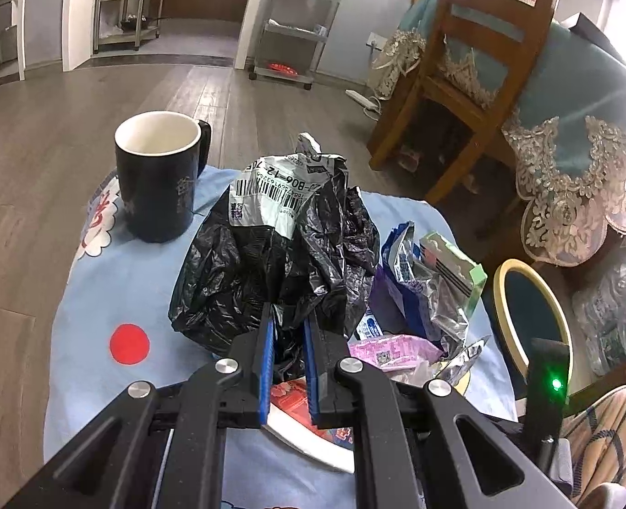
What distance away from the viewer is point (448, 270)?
0.221 m

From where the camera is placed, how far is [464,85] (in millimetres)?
597

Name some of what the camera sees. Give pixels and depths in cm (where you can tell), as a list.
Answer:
- round stool [530,311]
- wooden chair [488,41]: 44.7 cm
- crumpled black trash bag [274,256]: 11.7 cm
- draped dining table [590,128]
- black mug [159,178]: 20.2 cm

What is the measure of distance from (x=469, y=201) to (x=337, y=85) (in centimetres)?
104.4

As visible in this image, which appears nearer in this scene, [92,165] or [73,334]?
[73,334]

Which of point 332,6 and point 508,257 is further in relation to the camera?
point 332,6

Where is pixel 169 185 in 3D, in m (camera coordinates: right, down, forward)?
(-0.122, -0.059, 0.213)

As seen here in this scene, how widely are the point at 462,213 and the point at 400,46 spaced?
2.249 feet

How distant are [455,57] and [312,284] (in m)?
0.854

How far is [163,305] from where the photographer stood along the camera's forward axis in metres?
0.222

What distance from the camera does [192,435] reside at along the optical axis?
0.159ft

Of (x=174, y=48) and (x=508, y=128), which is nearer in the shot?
(x=508, y=128)

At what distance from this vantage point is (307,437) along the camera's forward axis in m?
0.185

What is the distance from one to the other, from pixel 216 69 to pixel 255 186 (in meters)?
1.552

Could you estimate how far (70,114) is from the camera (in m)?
0.689

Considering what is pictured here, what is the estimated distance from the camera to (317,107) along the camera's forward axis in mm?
1197

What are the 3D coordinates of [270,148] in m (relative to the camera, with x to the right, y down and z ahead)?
(-0.134, -0.340, 0.856)

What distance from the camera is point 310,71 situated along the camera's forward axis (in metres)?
1.347
